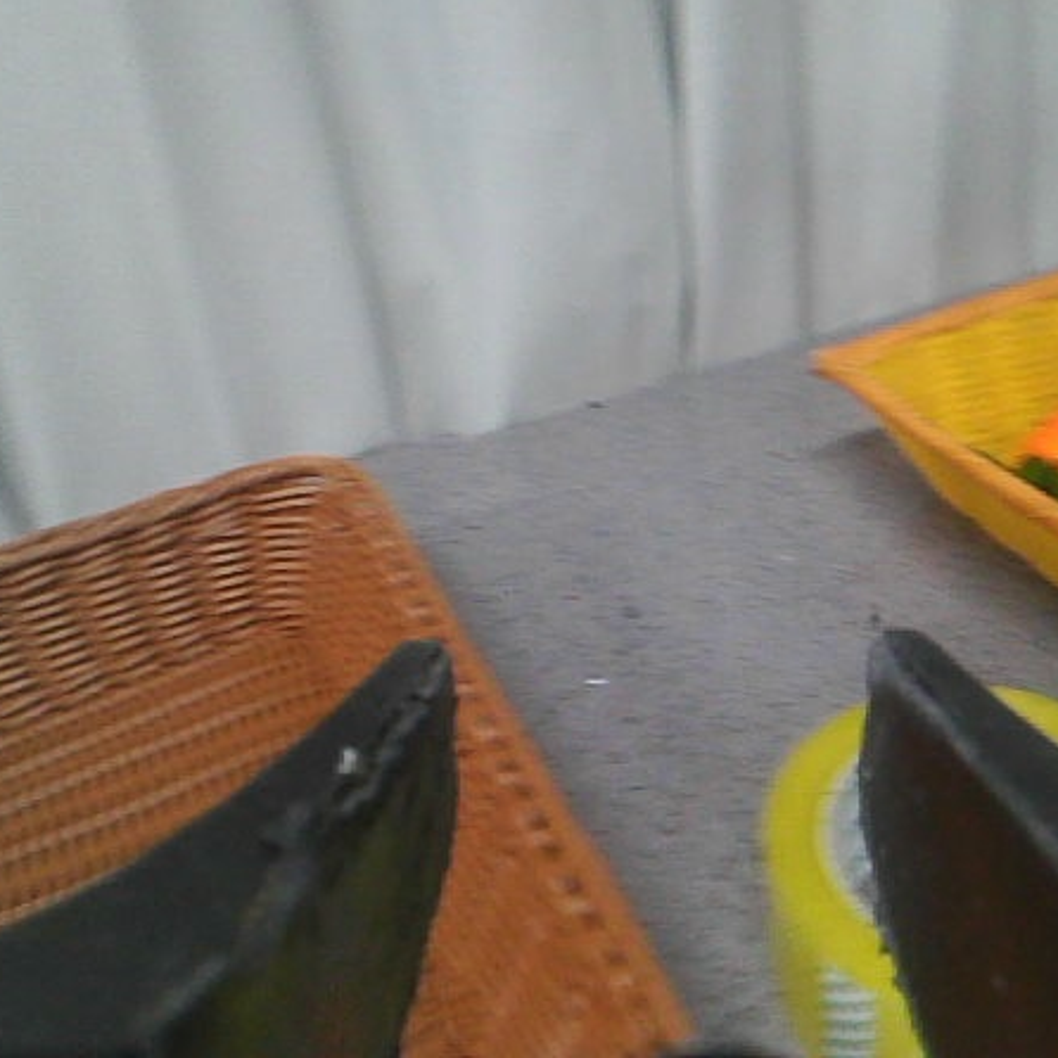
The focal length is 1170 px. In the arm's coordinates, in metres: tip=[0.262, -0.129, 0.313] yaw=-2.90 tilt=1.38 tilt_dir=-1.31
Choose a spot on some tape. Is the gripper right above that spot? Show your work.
Tape: pixel (819, 857)
Going straight down, the gripper lands: below the picture
Error right in the picture ≈ 0.035 m
Error up in the picture ≈ 0.119 m
Picture right, in the arm's axes = (cos(yaw), sin(yaw)) = (cos(-2.90), sin(-2.90)) = (-0.971, -0.239)
Picture up, in the arm's axes = (-sin(yaw), cos(yaw)) = (0.239, -0.971)
Move = error right × picture right + error up × picture up = 0.035 × (-0.971, -0.239) + 0.119 × (0.239, -0.971) = (-0.006, -0.124) m
Goal = tip + move = (0.262, -0.129) + (-0.006, -0.124) = (0.256, -0.253) m
Length of the move = √((-0.006)² + (-0.124)²) = 0.124 m
Lined up (within 0.02 m)? 0.124 ≥ 0.02, so no
